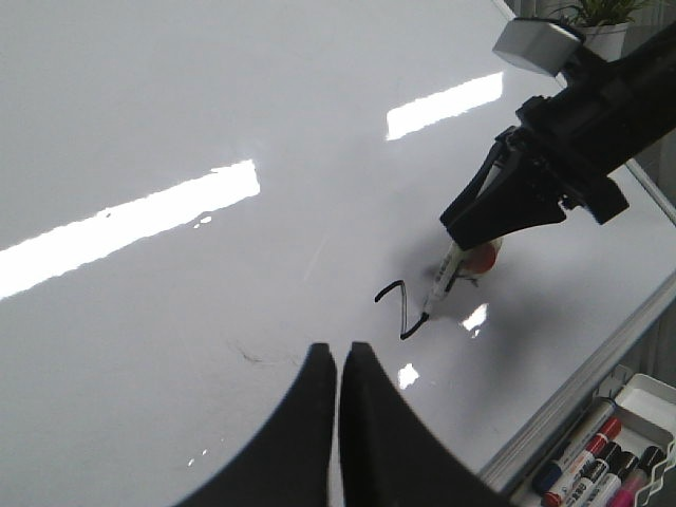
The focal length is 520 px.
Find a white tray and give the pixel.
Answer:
(644, 401)

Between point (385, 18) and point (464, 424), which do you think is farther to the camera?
point (385, 18)

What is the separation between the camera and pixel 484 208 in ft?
1.124

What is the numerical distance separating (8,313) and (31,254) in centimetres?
3.5

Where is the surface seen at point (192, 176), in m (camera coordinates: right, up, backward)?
(-0.099, 0.038, -0.355)

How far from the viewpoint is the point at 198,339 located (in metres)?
0.310

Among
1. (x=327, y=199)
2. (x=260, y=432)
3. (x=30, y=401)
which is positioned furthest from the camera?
(x=327, y=199)

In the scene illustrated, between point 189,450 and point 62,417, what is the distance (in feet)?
0.217

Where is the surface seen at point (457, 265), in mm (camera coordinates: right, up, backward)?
(86, -24, -377)

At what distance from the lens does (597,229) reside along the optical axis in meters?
0.531

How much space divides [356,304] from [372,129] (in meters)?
0.164

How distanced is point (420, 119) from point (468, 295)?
170 mm

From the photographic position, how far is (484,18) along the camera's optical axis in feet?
1.997

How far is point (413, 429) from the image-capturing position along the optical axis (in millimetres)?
79

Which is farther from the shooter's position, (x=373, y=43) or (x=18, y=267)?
(x=373, y=43)

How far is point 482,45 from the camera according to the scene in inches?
22.92

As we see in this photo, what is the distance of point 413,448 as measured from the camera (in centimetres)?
7.3

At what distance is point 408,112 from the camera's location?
48.0 centimetres
